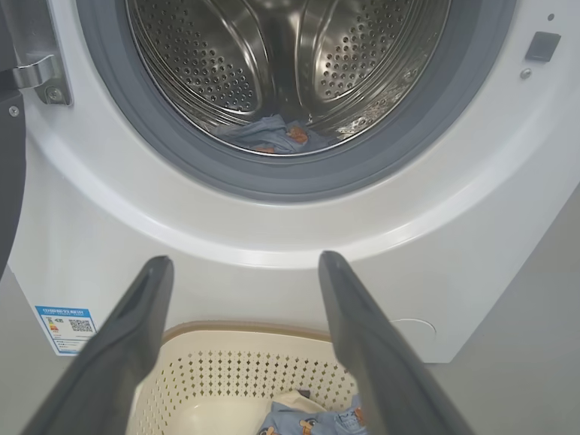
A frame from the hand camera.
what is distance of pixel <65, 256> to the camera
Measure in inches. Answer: 15.0
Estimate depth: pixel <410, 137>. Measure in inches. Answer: 13.7
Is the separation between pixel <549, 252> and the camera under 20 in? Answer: No.
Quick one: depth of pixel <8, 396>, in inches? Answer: 18.3
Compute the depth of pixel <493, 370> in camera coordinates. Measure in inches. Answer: 23.8
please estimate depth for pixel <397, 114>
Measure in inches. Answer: 14.1
